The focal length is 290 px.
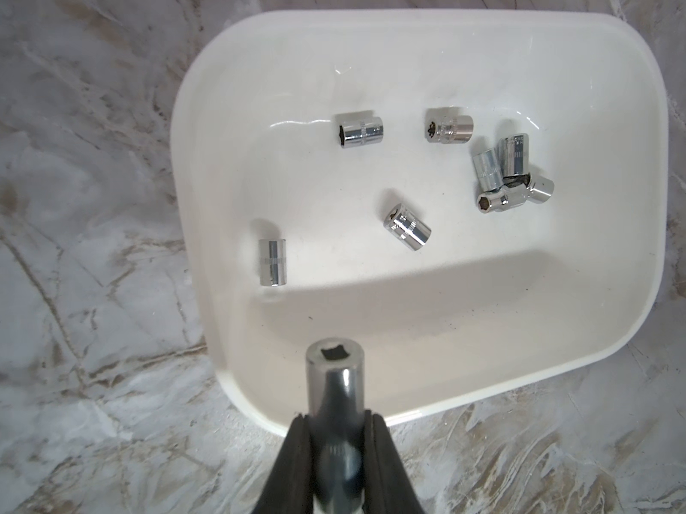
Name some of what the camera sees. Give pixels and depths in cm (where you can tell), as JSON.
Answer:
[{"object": "long chrome socket", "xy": [335, 386]}, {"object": "white storage box", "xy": [600, 53], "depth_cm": 14.7}]

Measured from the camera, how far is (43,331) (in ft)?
0.498

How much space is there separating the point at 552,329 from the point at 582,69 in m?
0.136

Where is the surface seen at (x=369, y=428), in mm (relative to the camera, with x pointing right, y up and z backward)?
(7, -41, -72)

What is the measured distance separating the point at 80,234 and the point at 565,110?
0.289 metres

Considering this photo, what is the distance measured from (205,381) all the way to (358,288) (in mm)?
109

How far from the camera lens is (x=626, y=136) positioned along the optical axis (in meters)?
0.162

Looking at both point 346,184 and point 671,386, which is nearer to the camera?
point 346,184

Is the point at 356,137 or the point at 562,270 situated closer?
the point at 356,137

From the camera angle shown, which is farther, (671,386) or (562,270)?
(671,386)

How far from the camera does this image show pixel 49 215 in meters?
0.149

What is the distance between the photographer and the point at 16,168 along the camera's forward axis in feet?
0.475

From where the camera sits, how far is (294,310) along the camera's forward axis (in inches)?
7.05

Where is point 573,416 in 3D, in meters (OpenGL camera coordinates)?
(0.196, -0.127, -0.245)

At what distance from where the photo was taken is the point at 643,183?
0.159m

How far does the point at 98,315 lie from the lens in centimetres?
15.8

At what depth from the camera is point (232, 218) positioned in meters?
0.166

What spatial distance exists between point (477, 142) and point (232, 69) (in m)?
0.159
